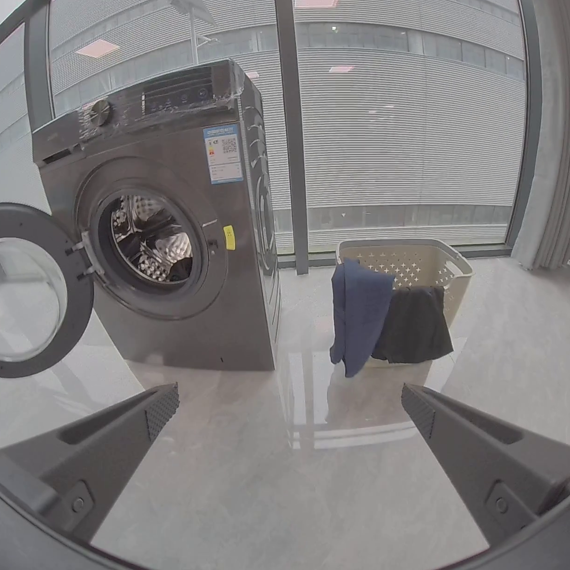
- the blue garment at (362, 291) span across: 12.2 cm
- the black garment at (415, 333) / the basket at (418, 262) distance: 30.9 cm
